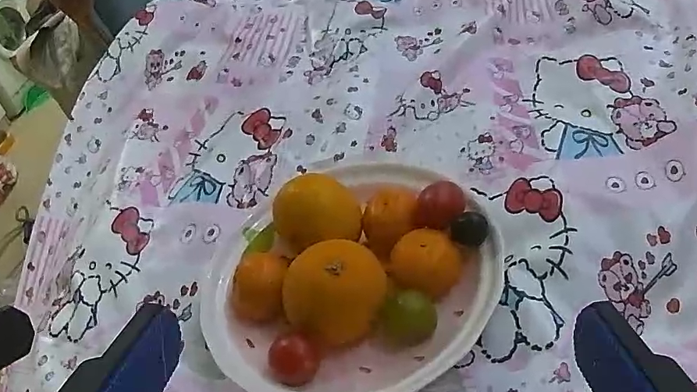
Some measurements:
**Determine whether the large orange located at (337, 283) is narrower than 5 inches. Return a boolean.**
True

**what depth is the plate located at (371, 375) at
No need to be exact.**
Depth: 10 inches.

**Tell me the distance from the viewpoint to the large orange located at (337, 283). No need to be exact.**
I'd estimate 10 inches.

